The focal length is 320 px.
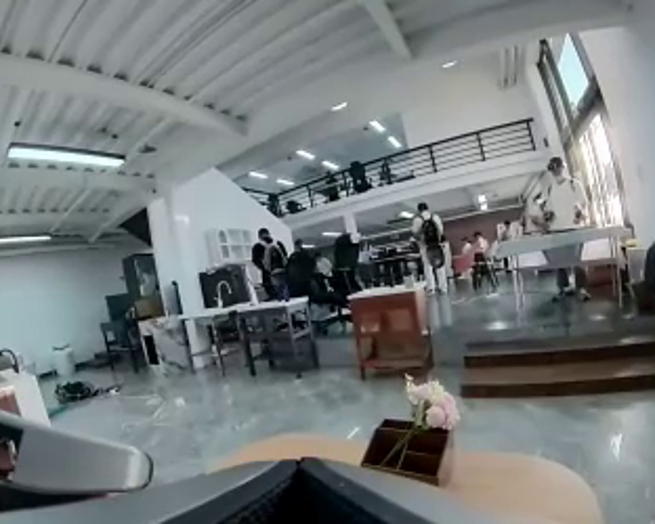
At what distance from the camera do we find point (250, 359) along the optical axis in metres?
3.318

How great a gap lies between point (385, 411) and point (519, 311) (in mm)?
2053

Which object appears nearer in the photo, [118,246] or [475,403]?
[475,403]

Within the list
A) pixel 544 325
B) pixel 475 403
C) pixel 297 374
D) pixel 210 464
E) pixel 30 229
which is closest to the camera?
pixel 210 464

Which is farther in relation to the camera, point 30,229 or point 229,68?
point 30,229

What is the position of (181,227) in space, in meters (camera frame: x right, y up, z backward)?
(-2.008, 0.515, -4.133)

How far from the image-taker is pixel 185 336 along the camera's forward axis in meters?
3.905

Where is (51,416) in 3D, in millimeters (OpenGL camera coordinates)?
(-3010, -1609, -2454)

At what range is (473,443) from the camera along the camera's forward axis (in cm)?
140.2

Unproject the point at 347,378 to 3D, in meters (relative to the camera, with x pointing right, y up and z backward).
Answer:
(0.191, -1.052, -2.740)

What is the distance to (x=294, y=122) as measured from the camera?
3.073m

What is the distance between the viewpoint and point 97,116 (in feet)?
7.995

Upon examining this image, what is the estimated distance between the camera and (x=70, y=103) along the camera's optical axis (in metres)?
2.117

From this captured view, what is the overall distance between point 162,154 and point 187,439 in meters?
3.261

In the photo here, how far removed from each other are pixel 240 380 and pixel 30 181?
326.5 cm

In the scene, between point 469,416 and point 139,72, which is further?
point 139,72

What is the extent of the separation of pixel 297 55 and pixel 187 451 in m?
3.150

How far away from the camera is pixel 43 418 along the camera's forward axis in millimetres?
1998

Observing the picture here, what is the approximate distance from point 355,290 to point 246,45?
8.625ft

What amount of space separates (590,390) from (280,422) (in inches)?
80.98

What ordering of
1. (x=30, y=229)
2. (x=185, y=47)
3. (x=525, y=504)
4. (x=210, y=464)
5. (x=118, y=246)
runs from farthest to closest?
(x=118, y=246) > (x=30, y=229) > (x=185, y=47) > (x=210, y=464) > (x=525, y=504)

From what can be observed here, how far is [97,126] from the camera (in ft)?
8.447

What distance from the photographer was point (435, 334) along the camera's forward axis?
2.901m
